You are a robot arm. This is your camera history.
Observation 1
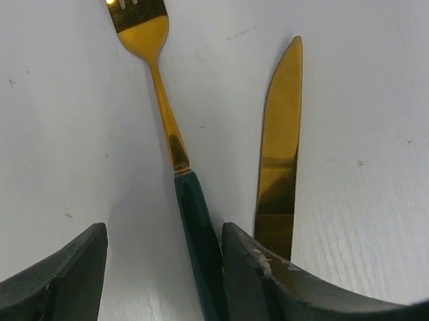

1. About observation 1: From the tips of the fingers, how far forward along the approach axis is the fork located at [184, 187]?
The fork located at [184, 187]: 0.013 meters.
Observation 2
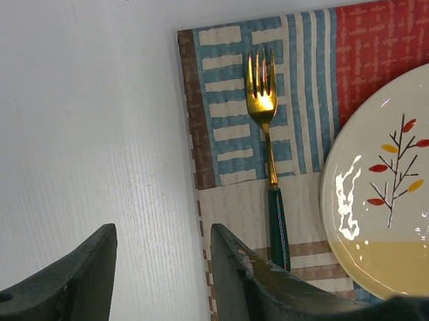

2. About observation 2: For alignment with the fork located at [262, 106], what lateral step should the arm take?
Should be 0.081 meters right.
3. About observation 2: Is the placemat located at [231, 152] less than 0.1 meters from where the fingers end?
No
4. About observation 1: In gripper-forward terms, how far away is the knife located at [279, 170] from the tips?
0.015 meters more.
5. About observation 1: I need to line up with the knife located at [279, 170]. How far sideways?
Probably 0.049 meters right.
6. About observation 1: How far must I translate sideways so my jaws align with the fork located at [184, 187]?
Close to 0.010 meters right.
